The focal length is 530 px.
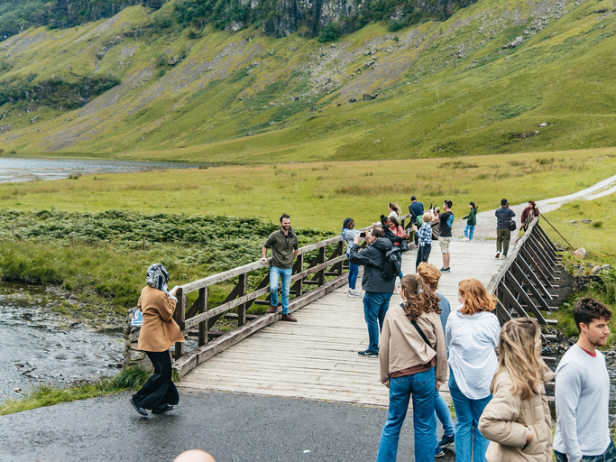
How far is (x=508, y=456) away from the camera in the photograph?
4065 millimetres

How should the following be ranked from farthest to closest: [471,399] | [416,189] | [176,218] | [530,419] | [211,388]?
[416,189]
[176,218]
[211,388]
[471,399]
[530,419]

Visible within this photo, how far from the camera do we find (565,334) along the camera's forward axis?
15.9 meters

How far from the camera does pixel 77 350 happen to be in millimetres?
13739

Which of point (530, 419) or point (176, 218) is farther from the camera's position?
point (176, 218)

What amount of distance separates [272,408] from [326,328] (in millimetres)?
4184

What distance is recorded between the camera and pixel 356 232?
13417 mm

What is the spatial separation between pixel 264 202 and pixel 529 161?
39948 millimetres

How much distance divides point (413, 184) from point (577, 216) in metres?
17.1

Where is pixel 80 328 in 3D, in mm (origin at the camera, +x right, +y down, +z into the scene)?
(-6662, 2869, 15583)

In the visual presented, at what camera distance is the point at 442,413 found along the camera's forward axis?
20.6ft

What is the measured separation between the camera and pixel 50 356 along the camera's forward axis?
13276 millimetres

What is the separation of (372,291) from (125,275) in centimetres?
1324

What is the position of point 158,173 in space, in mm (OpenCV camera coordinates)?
(-21540, -8243, 76370)

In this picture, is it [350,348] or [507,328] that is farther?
[350,348]

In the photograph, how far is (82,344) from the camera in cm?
1425

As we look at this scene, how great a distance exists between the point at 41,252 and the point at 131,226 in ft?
20.0

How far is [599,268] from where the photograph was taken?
66.0ft

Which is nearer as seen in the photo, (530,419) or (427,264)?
(530,419)

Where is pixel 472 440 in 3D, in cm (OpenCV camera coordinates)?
(174, 222, 559)

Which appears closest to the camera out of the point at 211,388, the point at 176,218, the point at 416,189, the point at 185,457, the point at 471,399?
the point at 185,457

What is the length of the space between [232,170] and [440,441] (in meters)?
73.6

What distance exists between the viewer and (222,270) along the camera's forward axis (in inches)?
788
